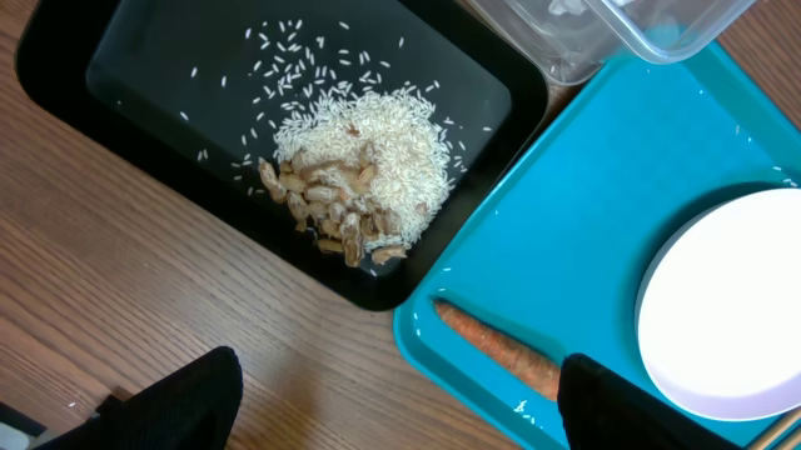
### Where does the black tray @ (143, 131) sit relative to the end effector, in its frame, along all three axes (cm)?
17.6 centimetres to the left, 0.9 centimetres up and 20.4 centimetres forward, relative to the hand.

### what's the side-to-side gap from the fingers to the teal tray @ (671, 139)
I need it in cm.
Around 19.4 centimetres to the right.

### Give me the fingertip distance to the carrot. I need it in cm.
It measures 23.9 centimetres.

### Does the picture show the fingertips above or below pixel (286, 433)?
The fingertips appear above pixel (286, 433) in the picture.

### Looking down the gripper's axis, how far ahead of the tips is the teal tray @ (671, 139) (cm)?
About 21.7 centimetres along the axis.

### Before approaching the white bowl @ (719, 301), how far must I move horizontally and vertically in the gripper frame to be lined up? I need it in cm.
In the tool frame, pointing the fingers straight at the white bowl @ (719, 301) calls for a shift of 25.1 centimetres to the right and 12.2 centimetres down.

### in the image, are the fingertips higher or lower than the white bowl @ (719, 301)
The fingertips are lower in the image.

